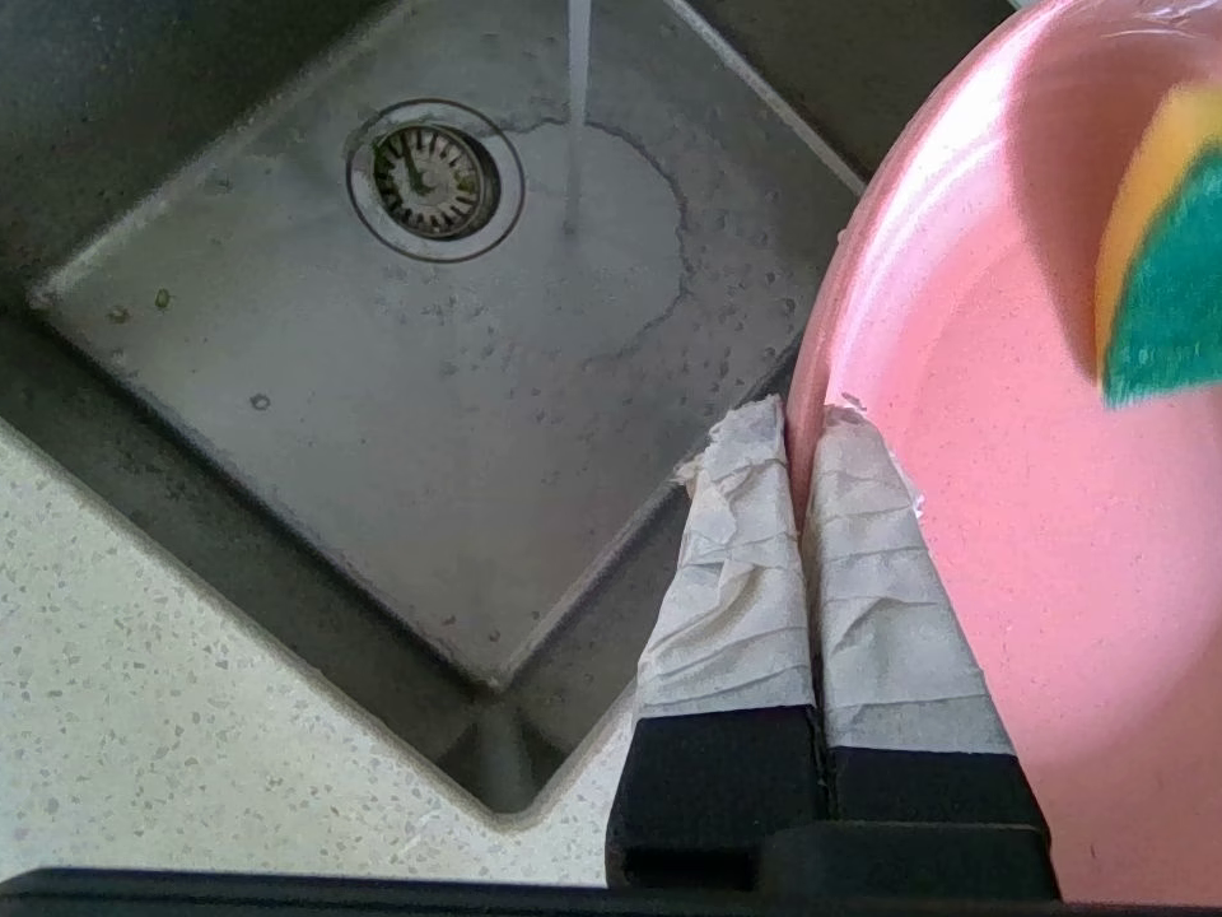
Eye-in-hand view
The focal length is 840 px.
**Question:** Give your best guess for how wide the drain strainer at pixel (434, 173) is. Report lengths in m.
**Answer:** 0.118

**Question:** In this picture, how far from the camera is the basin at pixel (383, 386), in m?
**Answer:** 0.557

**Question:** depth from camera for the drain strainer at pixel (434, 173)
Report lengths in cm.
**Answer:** 58.7

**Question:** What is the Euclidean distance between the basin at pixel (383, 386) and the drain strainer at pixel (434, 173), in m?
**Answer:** 0.157

